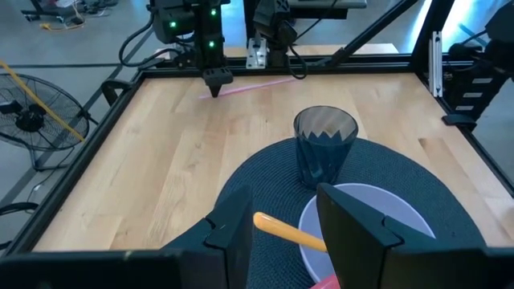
how much left or right till im lined up with the bowl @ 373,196
A) 13.6 cm right
B) 13.6 cm left
A) 13.6 cm right
what sideways move puts the gripper in line with the dark translucent cup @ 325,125?
A) 9.3 cm left
B) 9.3 cm right
B) 9.3 cm right
how much up/down does the arm need to go, in the gripper's own frame, to face the handle @ 270,225 straight on
A) 10.3 cm down
B) 10.3 cm up
A) 10.3 cm down
Forward gap along the gripper's axis between gripper tips and the bowl?
A) 10.6 cm
B) 19.5 cm
B) 19.5 cm
Measured only along the gripper's pointing direction, how far away from the fingertips is the dark translucent cup?
A) 19.5 cm
B) 30.0 cm
C) 45.9 cm
B) 30.0 cm
Looking at this wrist-camera photo, should the end effector go up or down to be pointed right at the bowl?
A) down
B) up
A) down
How far is the handle @ 270,225 from me, looking through this camera?
A) 14.9 cm
B) 25.4 cm
B) 25.4 cm
